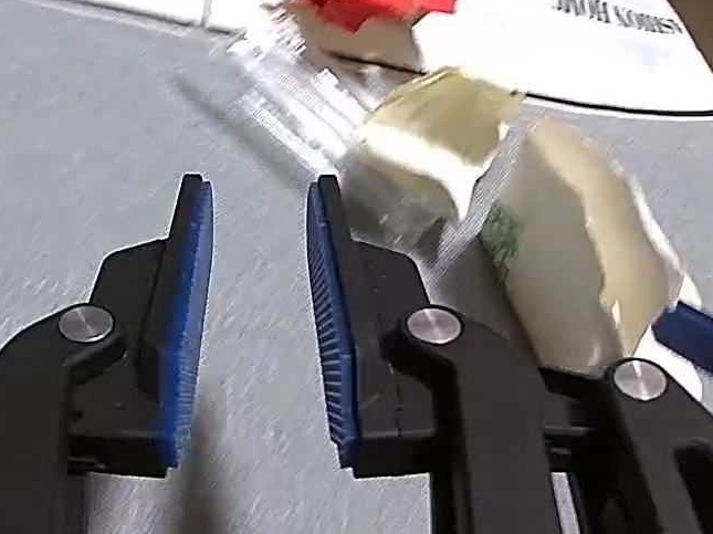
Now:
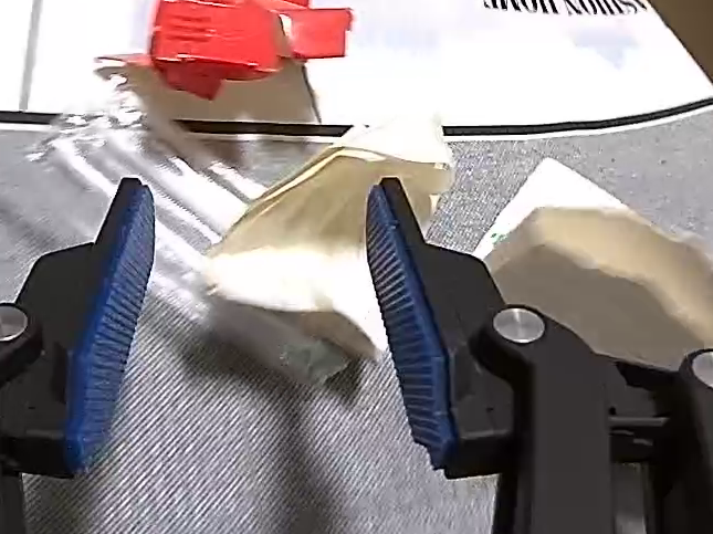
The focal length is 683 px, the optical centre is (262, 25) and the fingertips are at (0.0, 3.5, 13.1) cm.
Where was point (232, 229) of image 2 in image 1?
[363, 124]
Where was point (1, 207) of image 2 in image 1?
[187, 88]
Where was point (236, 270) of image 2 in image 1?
[377, 135]
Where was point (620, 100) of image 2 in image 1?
[651, 96]
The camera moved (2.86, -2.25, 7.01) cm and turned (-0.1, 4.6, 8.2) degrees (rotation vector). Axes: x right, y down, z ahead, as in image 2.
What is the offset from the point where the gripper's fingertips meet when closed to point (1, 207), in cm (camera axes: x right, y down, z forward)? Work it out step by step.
Match in image 1: (187, 88)
Lens distortion: too large to triangulate
Depth ~ 17.3 cm
Right of the camera ~ -7.2 cm
Down from the camera ~ 5.0 cm
From the fingertips = (right, down, depth) - fingertips = (-7.2, 5.0, 17.3) - (0.0, 3.5, 13.1) = (-7.2, 1.5, 4.2) cm
Between the fingers? no
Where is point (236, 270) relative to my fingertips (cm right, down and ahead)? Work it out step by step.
Match in image 1: (377, 135)
Lens distortion: small
Corrected for the turn = (377, 135) rotated by (0.1, -4.6, -8.2) degrees = (336, 119)
Disparity in y = 119 - 270 = -151 px
Pixels from centre = 119 - 25 = 94 px
Depth = (focal length * move down - pixels from centre * move ahead) / disparity = (683 * (-2.25) - 94 * 7.01) / (-151) = (-1536.75 - 658.94) / (-151) = -2195.69 / (-151) = 14.5 cm
Right of the camera ~ -0.6 cm
Down from the camera ~ 5.5 cm
From the fingertips = (right, down, depth) - fingertips = (-0.6, 5.5, 14.5) - (0.0, 3.5, 13.1) = (-0.6, 2.0, 1.4) cm
Between the fingers? no
